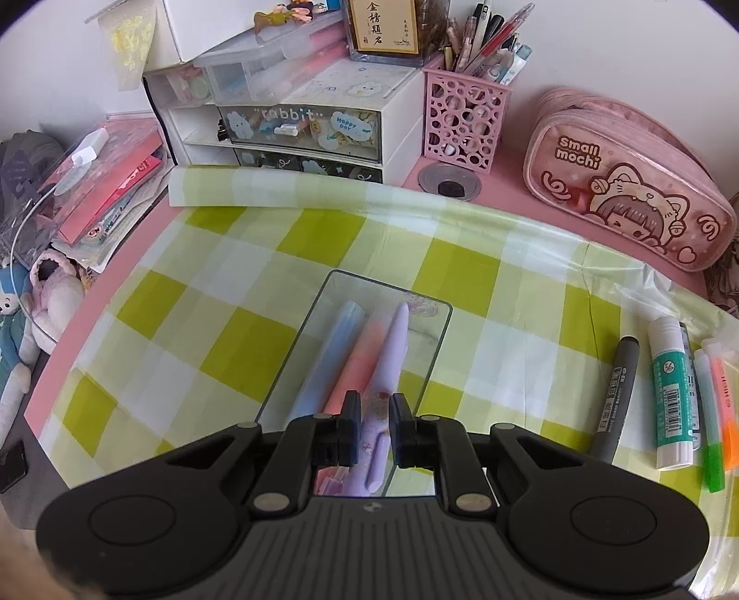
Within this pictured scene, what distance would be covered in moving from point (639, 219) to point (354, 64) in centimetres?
28.6

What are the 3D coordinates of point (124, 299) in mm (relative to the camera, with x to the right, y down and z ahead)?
(-223, -19, 252)

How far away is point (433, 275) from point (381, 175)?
0.084 metres

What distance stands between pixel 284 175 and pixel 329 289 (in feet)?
0.317

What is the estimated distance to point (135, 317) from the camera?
0.795 ft

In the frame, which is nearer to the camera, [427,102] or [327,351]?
[327,351]

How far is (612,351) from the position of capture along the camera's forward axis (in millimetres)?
209

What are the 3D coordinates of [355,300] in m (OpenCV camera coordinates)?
(-0.011, -0.014, 0.239)

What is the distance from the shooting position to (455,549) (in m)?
0.045

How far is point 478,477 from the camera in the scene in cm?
6.6

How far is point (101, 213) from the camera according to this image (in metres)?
0.397

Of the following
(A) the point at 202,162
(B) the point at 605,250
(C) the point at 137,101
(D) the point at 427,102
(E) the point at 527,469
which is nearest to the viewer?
(E) the point at 527,469

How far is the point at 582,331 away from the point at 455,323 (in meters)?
0.098

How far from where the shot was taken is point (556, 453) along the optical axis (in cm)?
7.2

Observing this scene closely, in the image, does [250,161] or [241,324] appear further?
[250,161]

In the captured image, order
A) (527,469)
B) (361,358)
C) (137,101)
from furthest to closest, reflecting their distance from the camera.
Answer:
(137,101), (361,358), (527,469)

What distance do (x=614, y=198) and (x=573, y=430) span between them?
0.636 feet

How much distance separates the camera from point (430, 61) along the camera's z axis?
23.5cm

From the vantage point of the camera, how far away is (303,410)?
0.187m

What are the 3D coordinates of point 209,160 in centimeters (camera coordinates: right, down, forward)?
(-16.4, -16.2, 29.3)

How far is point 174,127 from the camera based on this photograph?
0.269 metres

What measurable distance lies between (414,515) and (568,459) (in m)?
0.042

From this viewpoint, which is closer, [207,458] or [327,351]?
[207,458]
